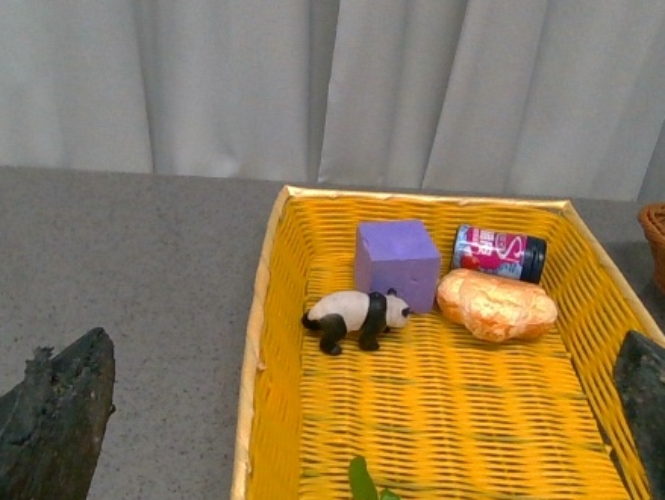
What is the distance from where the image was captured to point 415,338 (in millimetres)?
507

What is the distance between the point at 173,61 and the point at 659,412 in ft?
2.115

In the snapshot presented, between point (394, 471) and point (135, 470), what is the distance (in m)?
0.168

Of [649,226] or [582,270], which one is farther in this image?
[649,226]

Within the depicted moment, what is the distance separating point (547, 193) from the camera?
0.748m

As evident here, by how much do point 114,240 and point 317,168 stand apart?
252 millimetres

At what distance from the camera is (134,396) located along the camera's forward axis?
1.437 feet

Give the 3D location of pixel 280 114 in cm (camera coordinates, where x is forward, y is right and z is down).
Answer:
(67.7, -5.8, -15.3)

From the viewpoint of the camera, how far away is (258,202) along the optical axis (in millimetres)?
683

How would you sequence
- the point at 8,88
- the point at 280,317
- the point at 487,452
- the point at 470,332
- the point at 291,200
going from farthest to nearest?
the point at 8,88 → the point at 291,200 → the point at 470,332 → the point at 280,317 → the point at 487,452

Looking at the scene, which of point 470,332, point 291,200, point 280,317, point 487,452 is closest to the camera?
point 487,452

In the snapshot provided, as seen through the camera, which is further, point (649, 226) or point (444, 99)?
point (444, 99)

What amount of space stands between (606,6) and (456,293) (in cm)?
35.4

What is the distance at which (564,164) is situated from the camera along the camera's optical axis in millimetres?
724

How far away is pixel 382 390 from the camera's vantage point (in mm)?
457

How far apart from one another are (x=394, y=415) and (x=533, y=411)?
103mm

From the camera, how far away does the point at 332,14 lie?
24.75 inches

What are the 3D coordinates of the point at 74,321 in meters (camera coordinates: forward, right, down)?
(0.499, -0.217, 0.061)

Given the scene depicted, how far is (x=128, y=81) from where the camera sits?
0.651 metres

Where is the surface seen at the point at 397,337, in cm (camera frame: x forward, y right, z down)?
(50.6, 5.3, 7.2)

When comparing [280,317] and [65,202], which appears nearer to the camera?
[280,317]

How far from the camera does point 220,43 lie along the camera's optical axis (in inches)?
24.99

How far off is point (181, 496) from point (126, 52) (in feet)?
1.528
